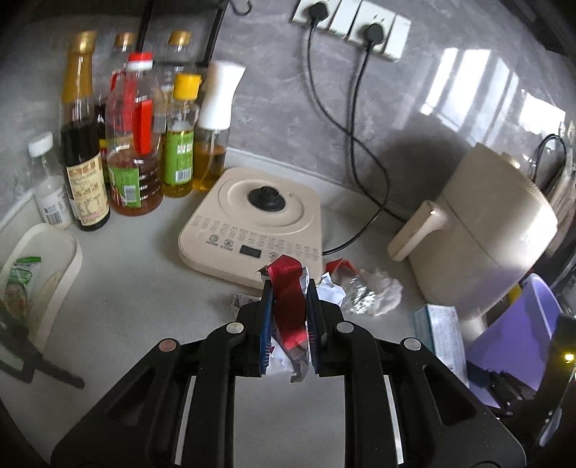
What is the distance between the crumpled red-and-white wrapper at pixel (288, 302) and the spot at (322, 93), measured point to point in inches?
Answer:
approx. 12.9 inches
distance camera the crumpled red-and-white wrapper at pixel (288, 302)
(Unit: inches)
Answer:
approx. 4.2 inches
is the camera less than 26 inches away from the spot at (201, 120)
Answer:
yes
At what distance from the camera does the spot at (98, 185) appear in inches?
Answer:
approx. 7.7 inches
